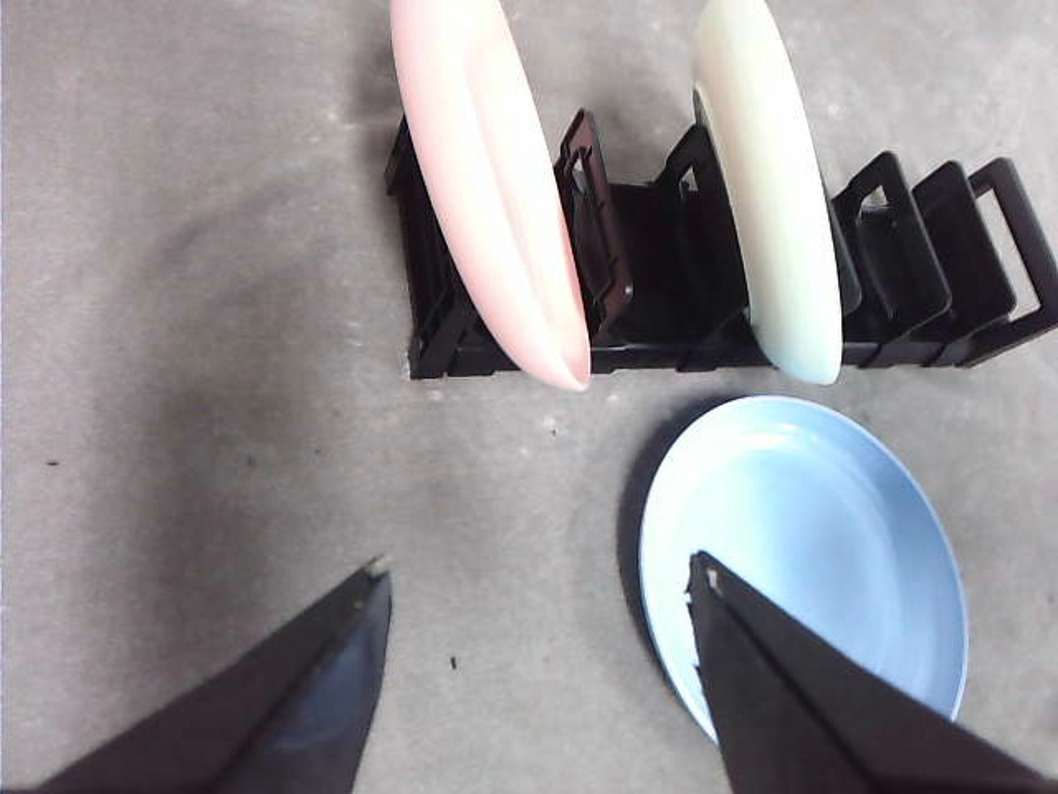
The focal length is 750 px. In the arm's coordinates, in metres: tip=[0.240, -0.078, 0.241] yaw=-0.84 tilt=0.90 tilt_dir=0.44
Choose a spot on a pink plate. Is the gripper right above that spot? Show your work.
Pink plate: at (486, 184)
Going straight down, the gripper lands at: (357, 713)
Error right in the picture ~ 0.003 m
Error up in the picture ~ 0.142 m
Picture right, in the arm's axes = (cos(yaw), sin(yaw)) = (cos(-0.84), sin(-0.84)) = (0.667, -0.745)
Picture up, in the arm's axes = (-sin(yaw), cos(yaw)) = (0.745, 0.667)
Move = error right * picture right + error up * picture up = 0.003 * (0.667, -0.745) + 0.142 * (0.745, 0.667) = (0.108, 0.092) m
Goal = tip + move = (0.240, -0.078) + (0.108, 0.092) = (0.348, 0.014) m
Distance to move = sqrt(0.108**2 + 0.092**2) = 0.142 m
Lined up (within 0.02 m)? 0.142 >= 0.02, so no
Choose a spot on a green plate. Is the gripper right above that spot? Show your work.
Green plate: at (771, 184)
Going straight down, the gripper lands at: (357, 713)
Error right in the picture ~ 0.116 m
Error up in the picture ~ 0.179 m
Picture right, in the arm's axes = (cos(yaw), sin(yaw)) = (cos(-0.84), sin(-0.84)) = (0.667, -0.745)
Picture up, in the arm's axes = (-sin(yaw), cos(yaw)) = (0.745, 0.667)
Move = error right * picture right + error up * picture up = 0.116 * (0.667, -0.745) + 0.179 * (0.745, 0.667) = (0.211, 0.033) m
Goal = tip + move = (0.240, -0.078) + (0.211, 0.033) = (0.451, -0.045) m
Distance to move = sqrt(0.211**2 + 0.033**2) = 0.214 m
Lined up (within 0.02 m)? 0.214 >= 0.02, so no
